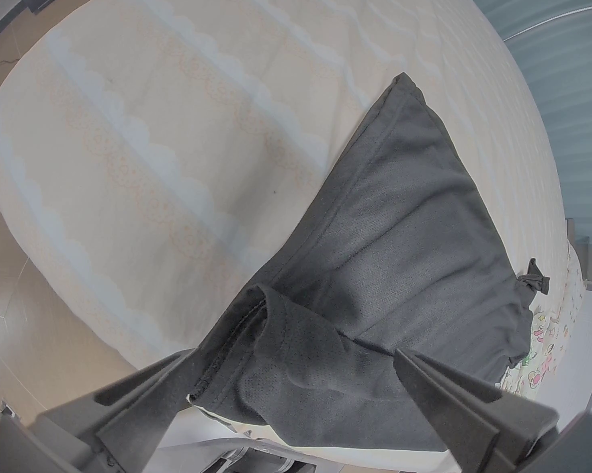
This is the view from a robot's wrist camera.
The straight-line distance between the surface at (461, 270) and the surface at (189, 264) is 24 cm.
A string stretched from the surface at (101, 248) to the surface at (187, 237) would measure 5 cm.
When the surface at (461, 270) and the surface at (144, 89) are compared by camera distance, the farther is the surface at (461, 270).
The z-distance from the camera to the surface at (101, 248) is 9 cm.
